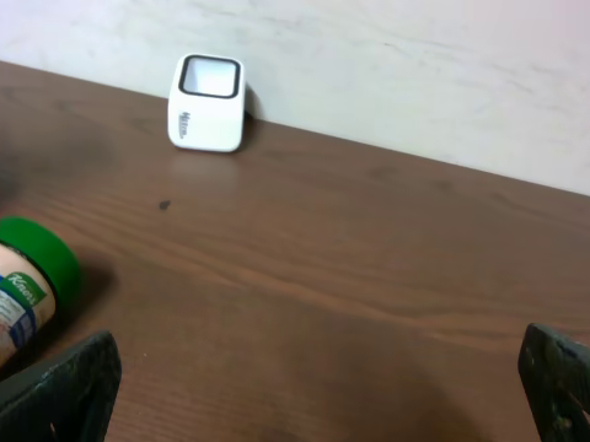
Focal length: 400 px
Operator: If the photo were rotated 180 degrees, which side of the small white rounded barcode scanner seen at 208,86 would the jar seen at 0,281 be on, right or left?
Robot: right
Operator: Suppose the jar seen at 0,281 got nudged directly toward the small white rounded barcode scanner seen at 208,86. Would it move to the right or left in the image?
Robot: right
